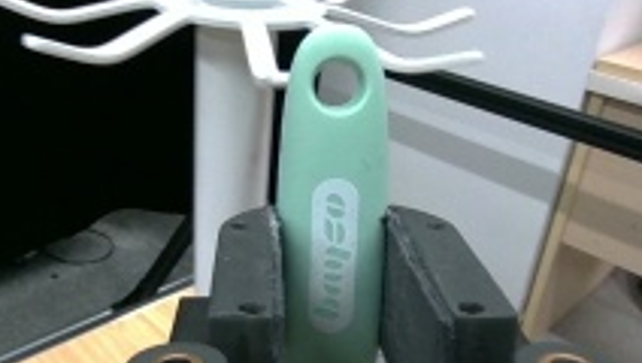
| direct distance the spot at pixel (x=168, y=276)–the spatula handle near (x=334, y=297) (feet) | 5.2 |
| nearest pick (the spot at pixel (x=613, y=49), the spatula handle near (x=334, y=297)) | spatula handle near (x=334, y=297) |
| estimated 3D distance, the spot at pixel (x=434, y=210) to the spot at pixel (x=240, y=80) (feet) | 5.2 |
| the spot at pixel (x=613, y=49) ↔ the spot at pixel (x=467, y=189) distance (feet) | 1.4 |
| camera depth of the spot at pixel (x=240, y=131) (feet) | 0.5 |
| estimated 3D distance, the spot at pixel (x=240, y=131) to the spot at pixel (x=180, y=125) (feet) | 5.6 |
